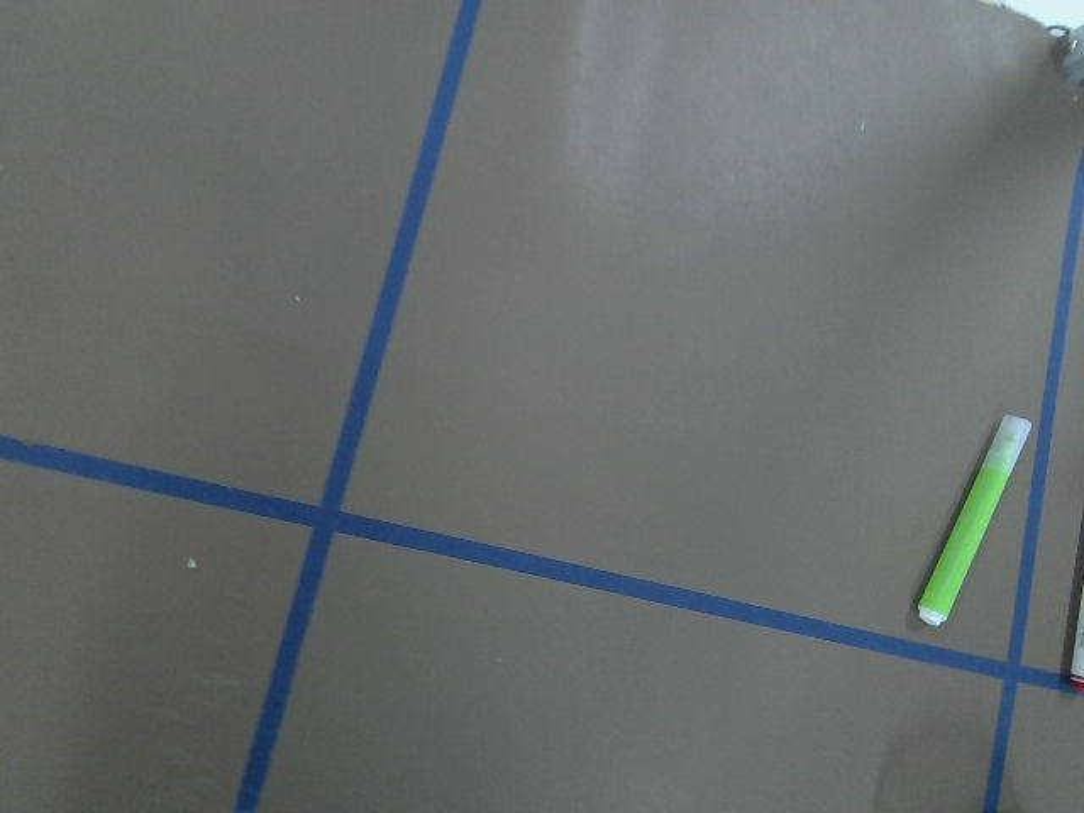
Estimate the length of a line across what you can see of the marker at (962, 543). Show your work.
Real size ~ 13.2 cm
Endpoints: (927, 621), (1019, 419)
Size in pixels = sqrt((1019 - 927)**2 + (621 - 419)**2) = 222 px
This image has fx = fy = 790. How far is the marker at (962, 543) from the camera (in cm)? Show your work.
Depth = focal length * real size / size in pixels = 790 * 13.2 / 222 = 47.0 cm
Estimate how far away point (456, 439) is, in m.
0.392
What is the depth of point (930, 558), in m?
0.452
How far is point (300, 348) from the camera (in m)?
0.377
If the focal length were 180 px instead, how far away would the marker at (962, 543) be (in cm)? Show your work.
Depth = focal length * real size / size in pixels = 180 * 13.2 / 222 = 10.7 cm
